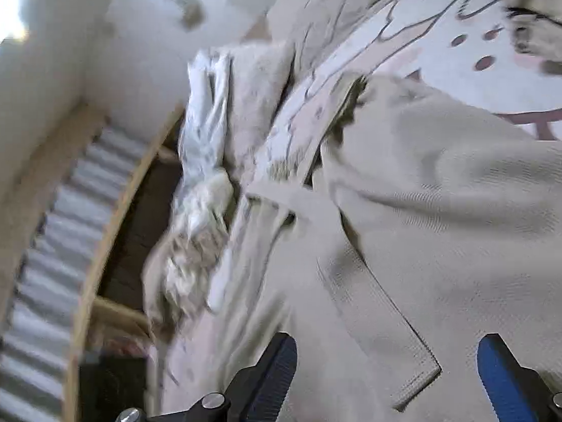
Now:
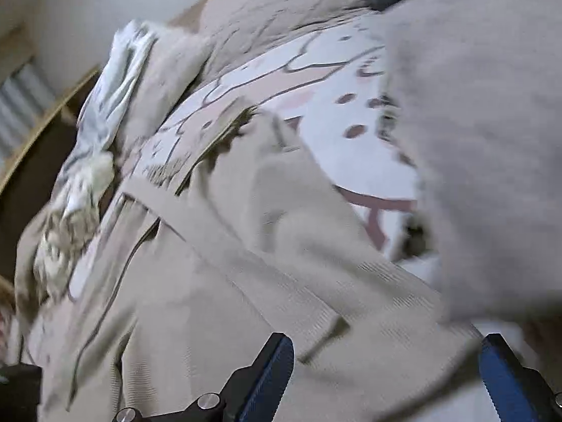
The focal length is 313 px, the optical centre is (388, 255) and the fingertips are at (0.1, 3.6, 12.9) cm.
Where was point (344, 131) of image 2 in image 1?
[472, 66]
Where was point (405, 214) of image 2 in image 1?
out of view
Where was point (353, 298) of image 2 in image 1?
[552, 208]
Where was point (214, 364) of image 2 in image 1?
[388, 327]
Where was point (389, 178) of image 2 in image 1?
[544, 91]
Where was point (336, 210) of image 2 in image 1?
[503, 128]
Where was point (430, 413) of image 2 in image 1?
out of view
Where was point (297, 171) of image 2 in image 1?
[442, 108]
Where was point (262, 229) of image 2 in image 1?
[422, 170]
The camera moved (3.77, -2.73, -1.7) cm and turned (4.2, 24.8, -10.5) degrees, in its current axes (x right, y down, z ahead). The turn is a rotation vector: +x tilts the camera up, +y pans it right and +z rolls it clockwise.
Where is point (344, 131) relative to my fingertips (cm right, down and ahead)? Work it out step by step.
Match in image 1: (472, 66)
Lens distortion: too large to triangulate
Depth ≈ 28.1 cm
Right of the camera ≈ -4.2 cm
Down from the camera ≈ -11.9 cm
From the fingertips = (right, down, depth) - fingertips = (-4.2, -11.9, 28.1) - (0.1, 3.6, 12.9) = (-4.3, -15.5, 15.2) cm
Between the fingers? no
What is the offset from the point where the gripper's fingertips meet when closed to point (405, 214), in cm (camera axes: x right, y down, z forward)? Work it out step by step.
Match in image 1: out of view, so can't triangulate
Depth ≈ 20.1 cm
Right of the camera = (x - centre x) * depth / focal length = (405 - 388) * 20.1 / 313 = 1.1 cm
Down from the camera = (y - centre y) * depth / focal length = (214 - 255) * 20.1 / 313 = -2.6 cm
From the fingertips = (right, down, depth) - fingertips = (1.1, -2.6, 20.1) - (0.1, 3.6, 12.9) = (1.0, -6.2, 7.2) cm
Between the fingers? no
